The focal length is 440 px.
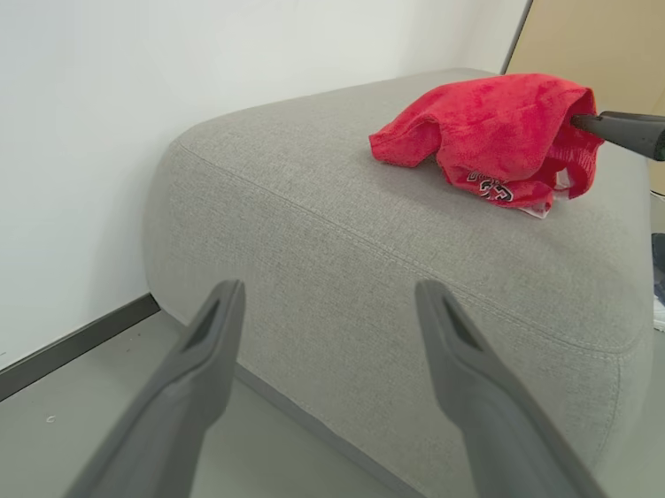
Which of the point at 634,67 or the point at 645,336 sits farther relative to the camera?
the point at 634,67

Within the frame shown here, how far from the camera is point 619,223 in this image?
45.2cm

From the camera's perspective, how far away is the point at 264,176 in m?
0.432

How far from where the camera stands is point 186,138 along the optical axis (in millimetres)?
494

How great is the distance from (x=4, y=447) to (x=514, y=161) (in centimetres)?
62.2

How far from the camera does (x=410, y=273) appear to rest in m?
0.367

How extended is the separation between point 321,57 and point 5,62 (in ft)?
1.574

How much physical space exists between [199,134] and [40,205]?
7.35 inches

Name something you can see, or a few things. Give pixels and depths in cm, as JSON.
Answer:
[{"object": "grey seat", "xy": [392, 262], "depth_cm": 37.3}]

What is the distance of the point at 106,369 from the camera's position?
612 mm

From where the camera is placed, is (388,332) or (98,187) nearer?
(388,332)

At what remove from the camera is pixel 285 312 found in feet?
1.410

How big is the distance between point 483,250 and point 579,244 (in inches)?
3.91

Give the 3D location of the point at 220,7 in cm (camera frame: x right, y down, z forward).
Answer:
(-13.9, -30.0, 53.0)

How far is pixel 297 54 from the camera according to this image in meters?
0.680

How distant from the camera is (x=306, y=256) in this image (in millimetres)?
404

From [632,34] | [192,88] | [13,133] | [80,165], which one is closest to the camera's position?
[13,133]

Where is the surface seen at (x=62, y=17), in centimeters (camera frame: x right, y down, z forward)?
(-25.3, -21.7, 39.7)
